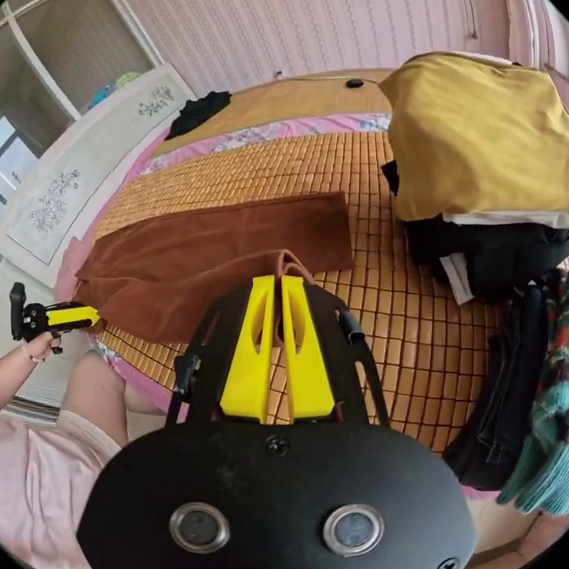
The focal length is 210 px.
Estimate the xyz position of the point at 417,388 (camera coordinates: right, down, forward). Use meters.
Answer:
(0.208, 0.164, 0.279)

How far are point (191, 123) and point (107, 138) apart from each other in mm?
625

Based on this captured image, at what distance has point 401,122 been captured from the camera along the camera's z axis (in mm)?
191

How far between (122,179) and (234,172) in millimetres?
1121

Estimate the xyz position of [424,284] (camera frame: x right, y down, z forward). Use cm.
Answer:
(25.3, 0.1, 34.3)

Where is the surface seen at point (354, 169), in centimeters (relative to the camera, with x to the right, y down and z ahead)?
(19.6, -31.4, 52.4)

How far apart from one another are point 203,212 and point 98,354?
0.603m

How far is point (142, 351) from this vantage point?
0.464 m

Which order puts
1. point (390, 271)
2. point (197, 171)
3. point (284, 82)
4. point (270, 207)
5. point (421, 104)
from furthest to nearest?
point (284, 82)
point (197, 171)
point (270, 207)
point (390, 271)
point (421, 104)

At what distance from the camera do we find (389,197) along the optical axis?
451 mm

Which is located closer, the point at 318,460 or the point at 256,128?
the point at 318,460

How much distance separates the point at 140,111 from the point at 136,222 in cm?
124.3

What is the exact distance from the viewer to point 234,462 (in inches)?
1.63

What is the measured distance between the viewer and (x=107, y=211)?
3.258 feet

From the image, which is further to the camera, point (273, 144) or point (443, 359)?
point (273, 144)

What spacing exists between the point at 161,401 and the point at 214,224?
0.479 meters

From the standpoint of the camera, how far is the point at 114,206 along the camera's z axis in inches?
38.73

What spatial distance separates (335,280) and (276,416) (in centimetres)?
26.6

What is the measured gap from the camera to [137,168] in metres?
1.159

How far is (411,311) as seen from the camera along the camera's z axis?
332 millimetres

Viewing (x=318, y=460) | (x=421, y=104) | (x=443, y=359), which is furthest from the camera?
(x=443, y=359)

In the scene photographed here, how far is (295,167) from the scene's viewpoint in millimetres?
597

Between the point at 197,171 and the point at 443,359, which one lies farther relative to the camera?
the point at 197,171
